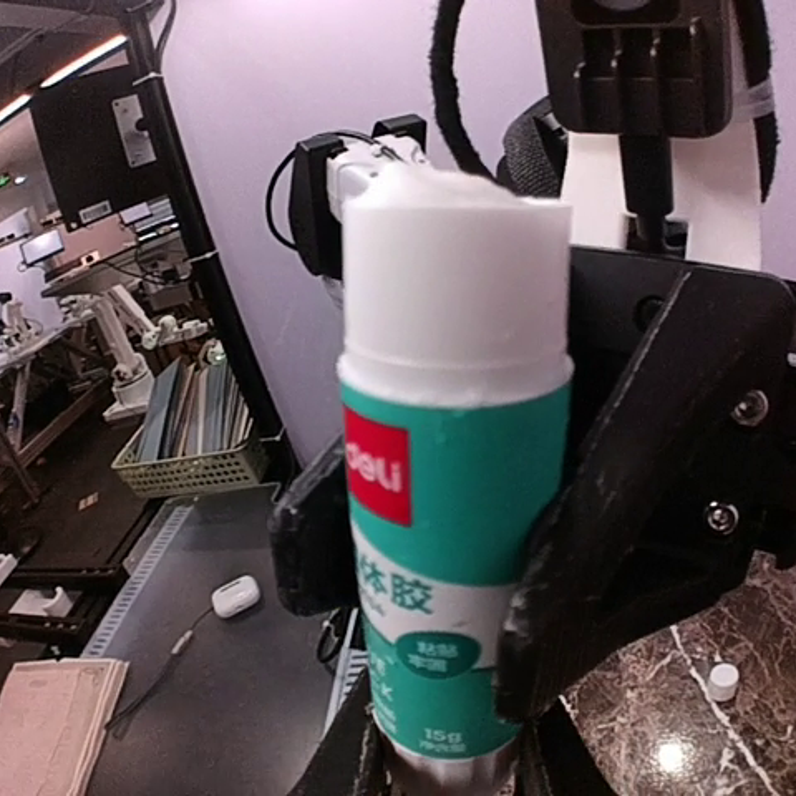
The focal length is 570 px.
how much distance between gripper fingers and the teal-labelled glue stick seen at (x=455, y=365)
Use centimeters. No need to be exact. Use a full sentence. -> The gap from the gripper tips to the teal-labelled glue stick seen at (x=455, y=365) is around 7 cm.
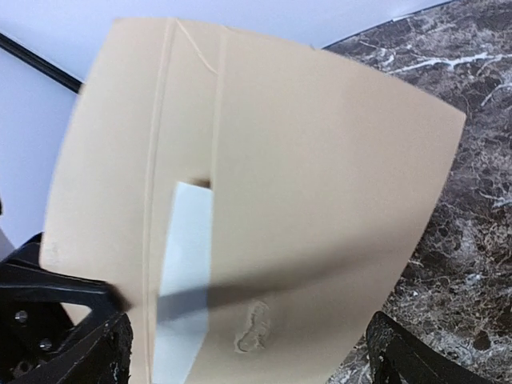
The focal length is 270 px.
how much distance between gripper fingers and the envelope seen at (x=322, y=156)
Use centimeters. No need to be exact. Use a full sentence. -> The gap from the gripper tips to the envelope seen at (x=322, y=156) is around 7 cm.
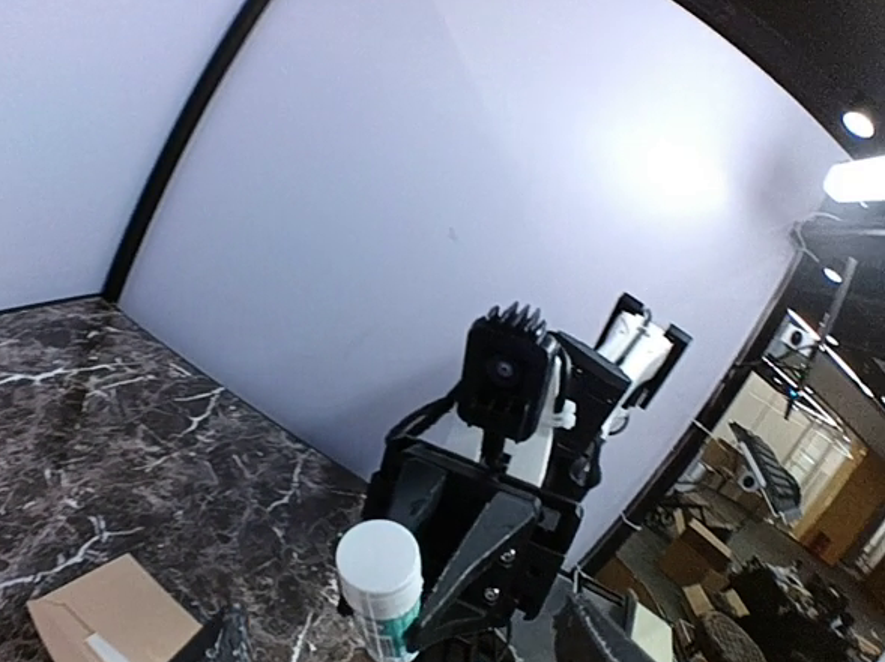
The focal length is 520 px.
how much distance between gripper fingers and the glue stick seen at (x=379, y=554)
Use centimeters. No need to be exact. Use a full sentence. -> The gap from the gripper tips to the glue stick seen at (x=379, y=554) is around 5 cm.
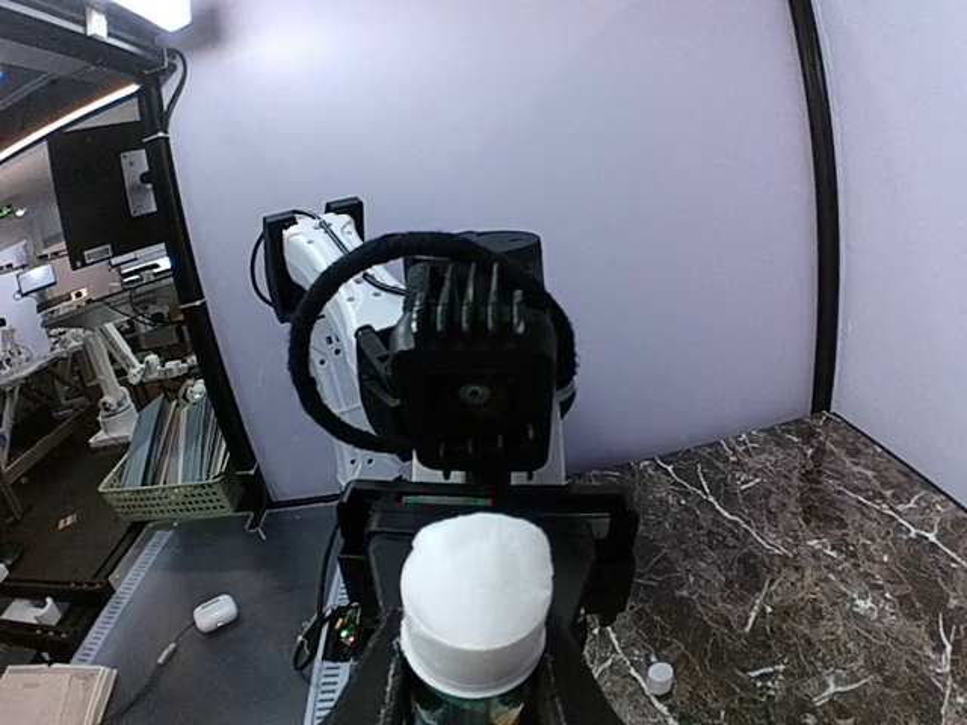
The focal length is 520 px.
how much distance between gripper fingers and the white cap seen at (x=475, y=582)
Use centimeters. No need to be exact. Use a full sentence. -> The gap from the gripper tips to the white cap seen at (x=475, y=582) is around 4 cm.
